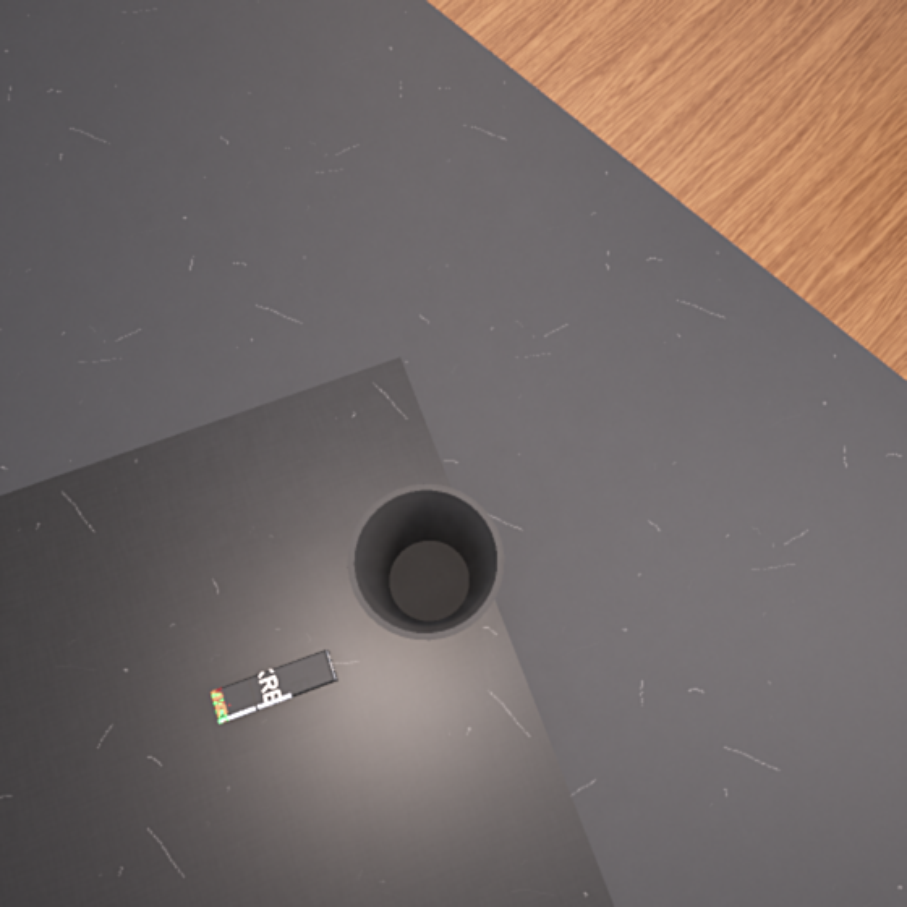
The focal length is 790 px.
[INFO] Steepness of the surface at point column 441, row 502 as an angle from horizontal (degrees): 82°
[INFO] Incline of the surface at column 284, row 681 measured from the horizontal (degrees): 0°
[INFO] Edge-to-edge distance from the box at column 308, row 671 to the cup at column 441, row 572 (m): 0.039 m
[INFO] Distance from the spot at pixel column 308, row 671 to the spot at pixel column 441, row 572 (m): 0.087 m
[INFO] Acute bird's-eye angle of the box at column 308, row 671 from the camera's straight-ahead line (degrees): 68°
